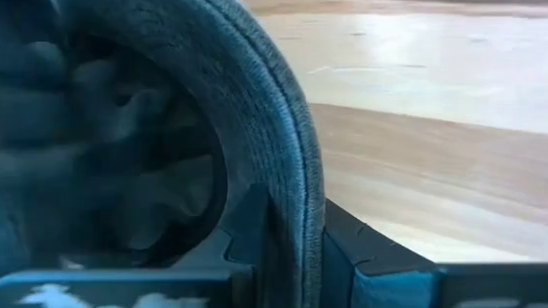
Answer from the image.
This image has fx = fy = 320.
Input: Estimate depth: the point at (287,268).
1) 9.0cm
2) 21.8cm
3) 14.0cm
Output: 1
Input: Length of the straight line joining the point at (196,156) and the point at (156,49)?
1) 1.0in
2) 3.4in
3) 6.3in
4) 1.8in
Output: 4
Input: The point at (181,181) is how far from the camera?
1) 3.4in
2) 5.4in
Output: 2
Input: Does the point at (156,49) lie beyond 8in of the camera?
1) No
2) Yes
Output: 1
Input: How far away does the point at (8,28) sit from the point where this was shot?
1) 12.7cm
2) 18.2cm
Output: 1
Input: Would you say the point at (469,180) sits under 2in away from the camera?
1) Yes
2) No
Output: 2
